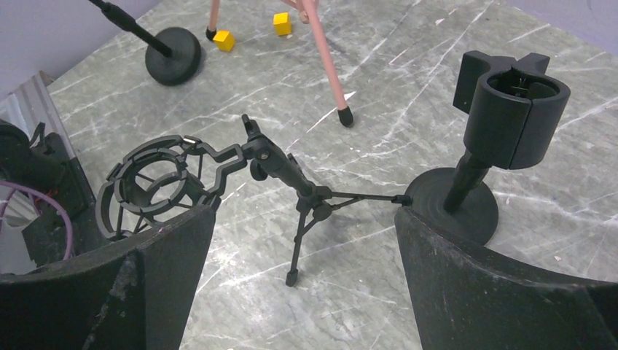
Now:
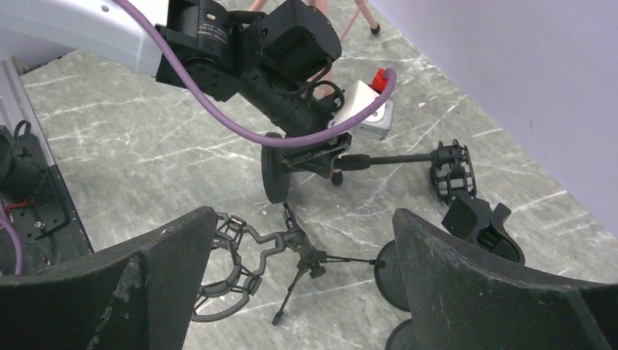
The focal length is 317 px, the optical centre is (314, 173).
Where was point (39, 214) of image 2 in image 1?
[62, 202]
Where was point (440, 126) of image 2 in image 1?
[466, 39]
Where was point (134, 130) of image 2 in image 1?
[141, 112]
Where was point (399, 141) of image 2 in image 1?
[415, 65]
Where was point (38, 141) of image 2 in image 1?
[62, 138]
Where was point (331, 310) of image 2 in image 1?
[354, 264]
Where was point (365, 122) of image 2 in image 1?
moved
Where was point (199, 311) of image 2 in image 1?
[210, 279]
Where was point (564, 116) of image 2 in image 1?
out of view
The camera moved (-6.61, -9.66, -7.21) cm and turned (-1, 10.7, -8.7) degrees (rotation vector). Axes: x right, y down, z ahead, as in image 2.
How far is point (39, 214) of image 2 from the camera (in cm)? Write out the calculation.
Same point in image 1: (62, 202)
Lens distortion: small
Without the rotation = (62, 202) rotated by (1, -10.7, 8.7) degrees = (-54, 151)
Parallax in x = -54 - 39 = -93 px
Pixels from centre = -54 - 314 = -368 px
Depth = (focal length · move right - pixels from centre · move ahead) / parallax = (317 · (-6.61) - (-368) · (-7.21)) / (-93) = (-2095.37 - 2653.28) / (-93) = -4748.65 / (-93) = 51.1 cm
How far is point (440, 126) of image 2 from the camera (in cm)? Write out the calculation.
Same point in image 1: (466, 39)
Lens distortion: small
Without the rotation = (466, 39) rotated by (1, -10.7, 8.7) degrees = (417, 61)
Parallax in y = 61 - 126 = -65 px
Pixels from centre = 61 - 173 = -112 px
Depth = (focal length · move down - pixels from centre · move ahead) / parallax = (317 · (-9.66) - (-112) · (-7.21)) / (-65) = (-3062.22 - 807.52) / (-65) = -3869.74 / (-65) = 59.5 cm
